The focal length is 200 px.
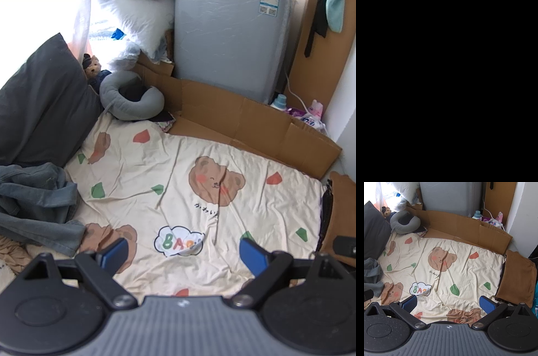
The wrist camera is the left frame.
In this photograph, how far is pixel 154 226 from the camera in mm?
617

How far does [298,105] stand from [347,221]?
54.8 centimetres

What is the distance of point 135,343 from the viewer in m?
0.04

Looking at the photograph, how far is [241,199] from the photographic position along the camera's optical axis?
679 mm

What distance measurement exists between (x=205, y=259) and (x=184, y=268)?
65mm

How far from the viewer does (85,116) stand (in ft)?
2.47

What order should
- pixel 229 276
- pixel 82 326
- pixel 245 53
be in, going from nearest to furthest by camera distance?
pixel 82 326
pixel 229 276
pixel 245 53

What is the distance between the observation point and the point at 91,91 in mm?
771

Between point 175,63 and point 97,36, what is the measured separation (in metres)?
0.45

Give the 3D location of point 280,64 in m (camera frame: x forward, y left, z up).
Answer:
(0.661, -0.411, 0.474)

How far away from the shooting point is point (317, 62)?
66.1 cm

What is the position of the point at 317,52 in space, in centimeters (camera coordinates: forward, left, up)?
(62.1, -62.1, 58.5)

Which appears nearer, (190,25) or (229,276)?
(229,276)

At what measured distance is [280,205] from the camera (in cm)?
66.2

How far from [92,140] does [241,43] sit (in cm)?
71.4

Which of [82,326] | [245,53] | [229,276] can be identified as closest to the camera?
[82,326]

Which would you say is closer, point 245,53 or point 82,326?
point 82,326

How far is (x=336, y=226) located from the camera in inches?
19.43

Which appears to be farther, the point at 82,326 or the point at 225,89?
the point at 225,89

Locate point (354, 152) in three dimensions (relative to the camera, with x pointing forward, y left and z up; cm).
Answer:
(56.3, -68.0, 11.1)

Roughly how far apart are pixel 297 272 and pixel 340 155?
798mm

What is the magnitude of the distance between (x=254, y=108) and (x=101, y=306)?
831 mm

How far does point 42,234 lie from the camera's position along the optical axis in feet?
1.66
